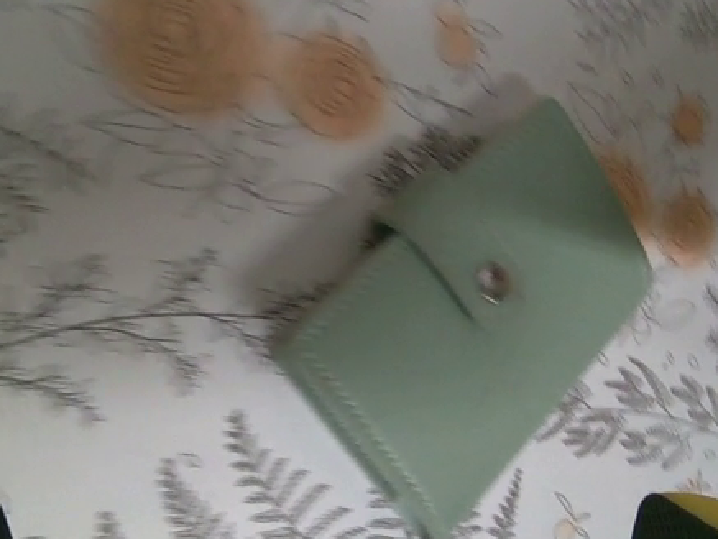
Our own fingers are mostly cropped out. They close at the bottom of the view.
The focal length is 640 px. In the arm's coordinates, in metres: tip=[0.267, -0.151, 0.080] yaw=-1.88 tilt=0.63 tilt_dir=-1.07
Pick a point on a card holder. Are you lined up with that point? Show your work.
Card holder: at (508, 265)
Spot straight below the gripper: (192, 433)
Gap right in the picture ≈ 0.078 m
Gap up in the picture ≈ 0.040 m
Picture right, in the arm's axes = (cos(yaw), sin(yaw)) = (cos(-1.88), sin(-1.88)) = (-0.304, -0.953)
Picture up, in the arm's axes = (-sin(yaw), cos(yaw)) = (0.953, -0.304)
Move = gap right * picture right + gap up * picture up = 0.078 * (-0.304, -0.953) + 0.040 * (0.953, -0.304) = (0.014, -0.086) m
Target = tip + move = (0.267, -0.151) + (0.014, -0.086) = (0.281, -0.237) m
Length of the move = sqrt(0.014^2 + (-0.086)^2) = 0.087 m
Lined up (within 0.02 m)? 0.087 >= 0.02, so no
